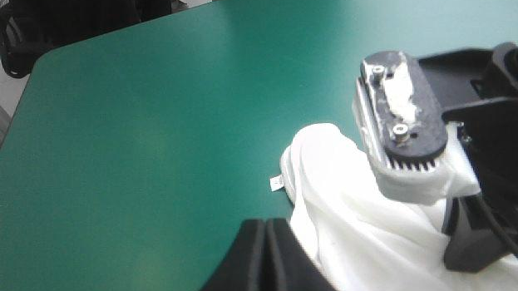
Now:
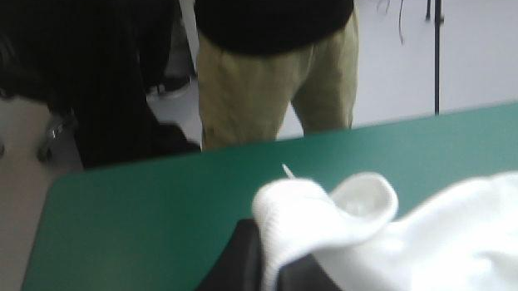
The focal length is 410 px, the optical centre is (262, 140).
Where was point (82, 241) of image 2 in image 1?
[56, 96]
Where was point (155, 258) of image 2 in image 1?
[131, 92]
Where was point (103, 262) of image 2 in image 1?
[78, 106]
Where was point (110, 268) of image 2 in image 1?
[85, 110]
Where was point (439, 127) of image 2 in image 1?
out of view
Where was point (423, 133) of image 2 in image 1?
out of view
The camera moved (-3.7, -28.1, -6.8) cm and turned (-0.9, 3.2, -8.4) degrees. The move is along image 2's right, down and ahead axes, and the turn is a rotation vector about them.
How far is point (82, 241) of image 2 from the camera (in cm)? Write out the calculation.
Same point in image 1: (56, 96)
Lens distortion: small
With the camera's turn undone = (56, 96) rotated by (0.9, -3.2, 8.4) degrees = (36, 56)
Disparity in y = 56 - 241 = -185 px
Pixels from centre = 56 - 140 = -84 px
Depth = (focal length · move down - pixels from centre · move ahead) / disparity = (410 · (-28.1) - (-84) · (-6.8)) / (-185) = (-11521 - 571.2) / (-185) = -12092.2 / (-185) = 65.4 cm
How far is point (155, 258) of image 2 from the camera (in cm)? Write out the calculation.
Same point in image 1: (131, 92)
Lens distortion: small
With the camera's turn undone = (131, 92) rotated by (0.9, -3.2, 8.4) degrees = (114, 64)
Disparity in y = 64 - 258 = -194 px
Pixels from centre = 64 - 140 = -76 px
Depth = (focal length · move down - pixels from centre · move ahead) / disparity = (410 · (-28.1) - (-76) · (-6.8)) / (-194) = (-11521 - 516.8) / (-194) = -12037.8 / (-194) = 62.1 cm
